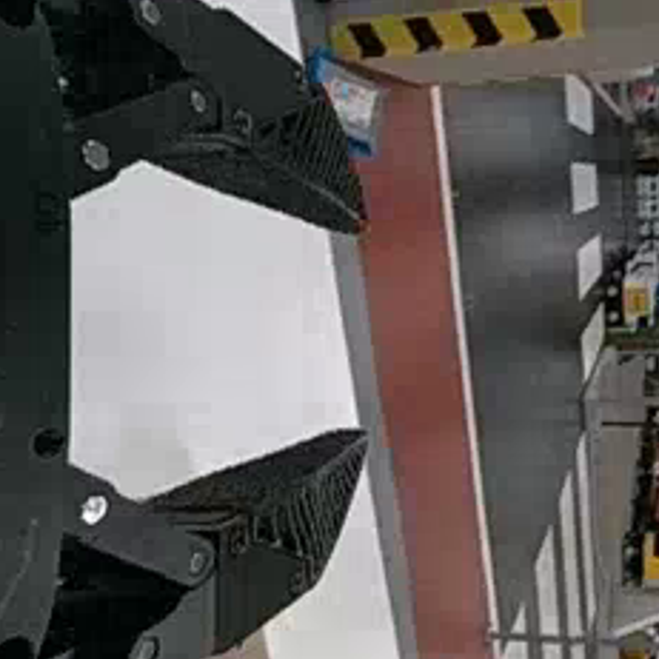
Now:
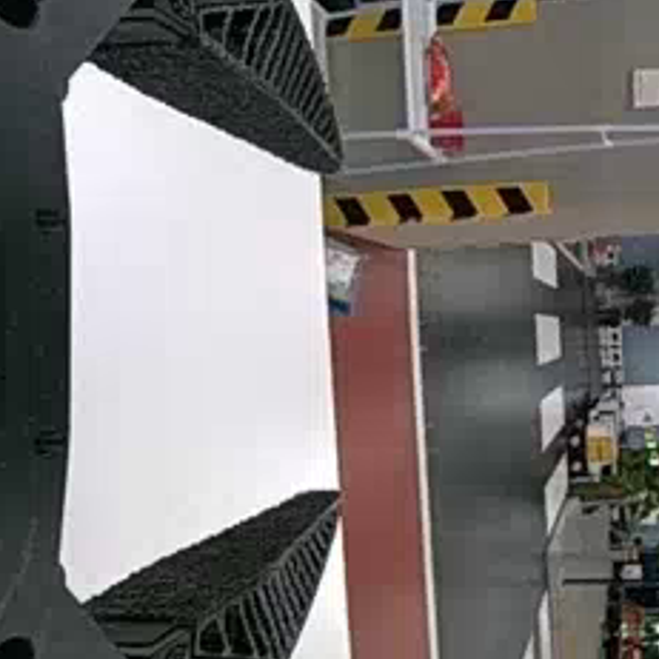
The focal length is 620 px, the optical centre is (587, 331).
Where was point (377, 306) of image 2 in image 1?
[402, 149]
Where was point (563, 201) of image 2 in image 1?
[596, 21]
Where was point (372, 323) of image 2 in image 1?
[397, 167]
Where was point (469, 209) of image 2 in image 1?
[493, 34]
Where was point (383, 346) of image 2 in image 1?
[412, 192]
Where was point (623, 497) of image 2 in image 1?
[658, 348]
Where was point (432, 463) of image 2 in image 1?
[468, 311]
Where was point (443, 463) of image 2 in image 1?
[479, 311]
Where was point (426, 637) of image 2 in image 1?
[470, 471]
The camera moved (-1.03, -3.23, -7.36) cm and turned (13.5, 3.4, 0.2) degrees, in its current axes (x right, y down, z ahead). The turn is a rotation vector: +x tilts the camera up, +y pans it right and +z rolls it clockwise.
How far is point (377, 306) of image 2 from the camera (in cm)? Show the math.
Same point in image 1: (402, 149)
Lens distortion: small
With the camera's turn undone = (402, 149) rotated by (-13.5, -3.4, -0.2) degrees = (369, 299)
Parallax in x = 369 - 377 = -8 px, too small to triangulate
Depth by eye ~ 282.1 cm
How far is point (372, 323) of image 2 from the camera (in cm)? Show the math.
Same point in image 1: (397, 167)
Lens distortion: small
With the camera's turn undone = (397, 167) rotated by (-13.5, -3.4, -0.2) degrees = (363, 316)
Parallax in x = 363 - 372 = -9 px, too small to triangulate
Depth by eye ~ 275.3 cm
